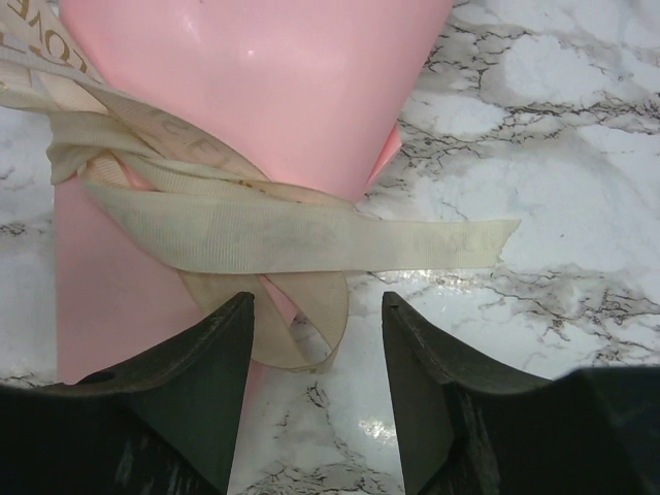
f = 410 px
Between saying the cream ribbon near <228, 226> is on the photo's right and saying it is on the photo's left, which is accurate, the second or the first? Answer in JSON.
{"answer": "the second"}
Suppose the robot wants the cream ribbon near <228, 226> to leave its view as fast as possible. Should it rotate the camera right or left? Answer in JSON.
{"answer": "right"}
